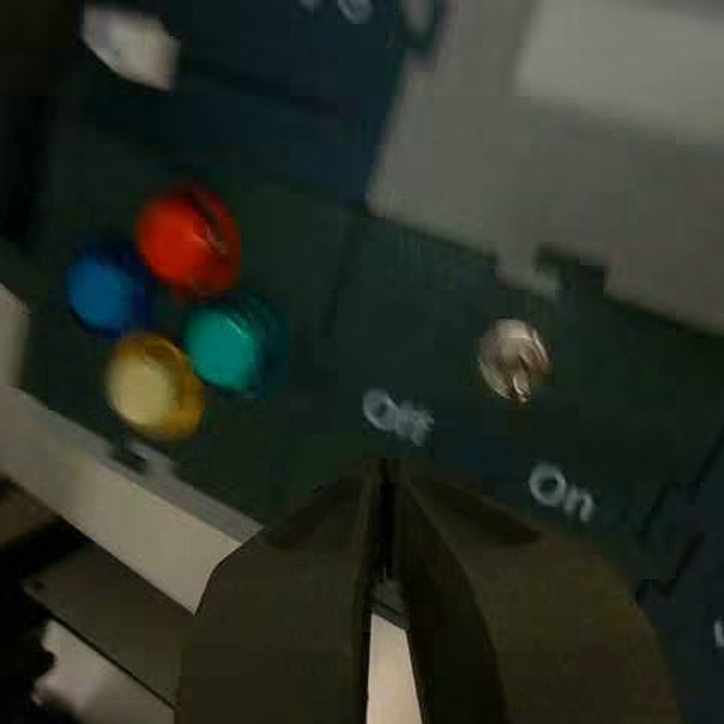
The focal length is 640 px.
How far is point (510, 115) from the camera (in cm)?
15.4
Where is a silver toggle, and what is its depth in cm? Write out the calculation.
Pixel: (510, 359)
Opposite edges: (491, 389), (534, 327)
Span in pixels = sqrt((534 - 491)^2 + (389 - 327)^2) = 75 px
Actual span ≈ 1.9 cm
Distance = focal length * actual span / span in pixels = 640 * 1.9 / 75 = 16.2 cm
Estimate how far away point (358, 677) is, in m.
0.07
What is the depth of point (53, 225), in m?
0.21
